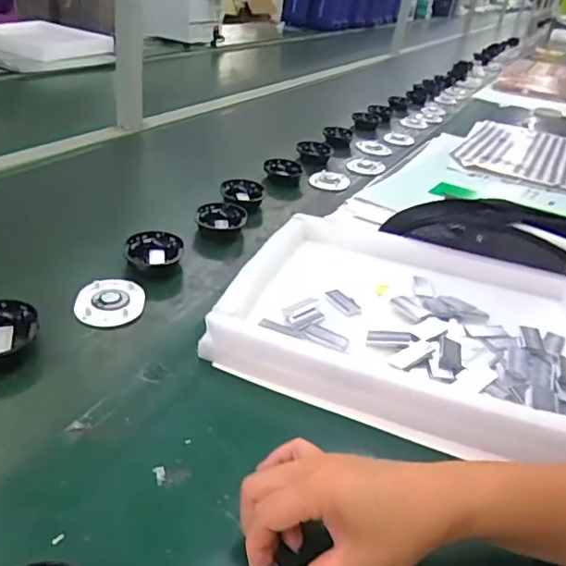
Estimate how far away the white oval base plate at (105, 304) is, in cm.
59.7
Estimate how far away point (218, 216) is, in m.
0.778
